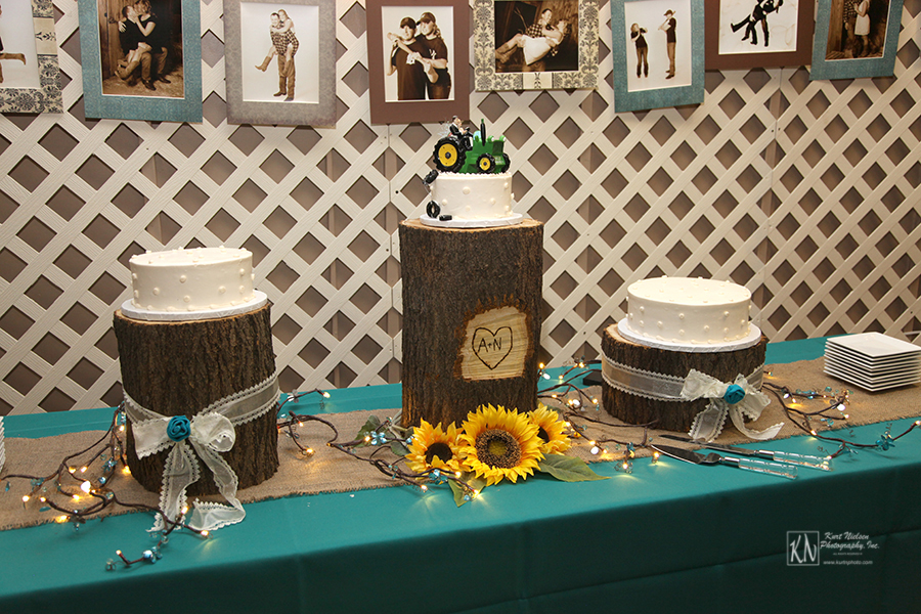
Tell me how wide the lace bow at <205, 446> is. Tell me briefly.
roughly 0.24 metres
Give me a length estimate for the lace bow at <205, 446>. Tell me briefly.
0.35 metres or so.
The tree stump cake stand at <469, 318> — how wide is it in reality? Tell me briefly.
I'd say 0.27 metres.
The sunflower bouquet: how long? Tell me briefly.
around 0.38 metres
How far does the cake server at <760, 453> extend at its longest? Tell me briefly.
Looks like 0.33 metres.
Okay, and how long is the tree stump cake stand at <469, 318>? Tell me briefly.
Probably 0.39 metres.
